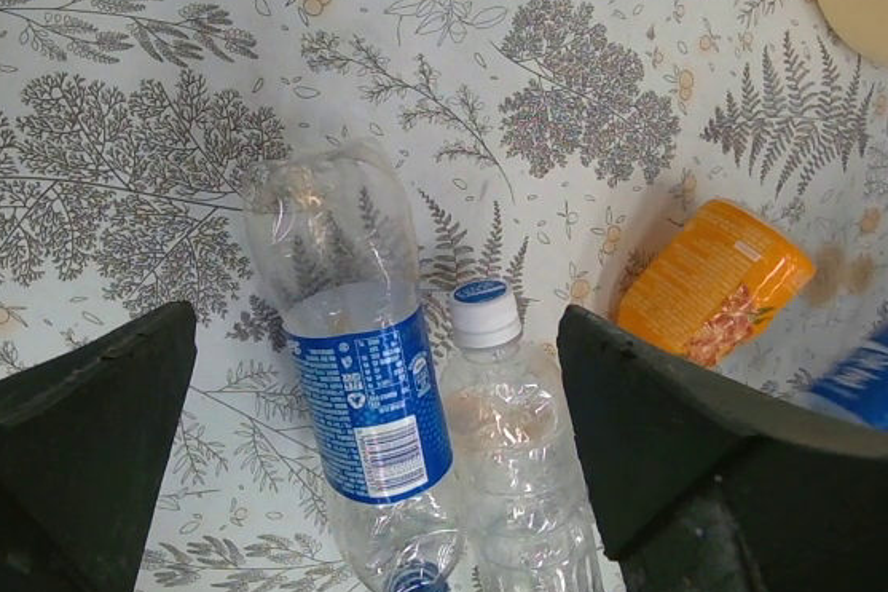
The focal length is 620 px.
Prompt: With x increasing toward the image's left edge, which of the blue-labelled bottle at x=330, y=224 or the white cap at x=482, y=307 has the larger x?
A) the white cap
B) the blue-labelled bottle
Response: B

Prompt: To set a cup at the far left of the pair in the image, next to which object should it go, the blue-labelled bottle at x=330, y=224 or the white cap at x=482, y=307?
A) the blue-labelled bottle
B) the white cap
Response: A

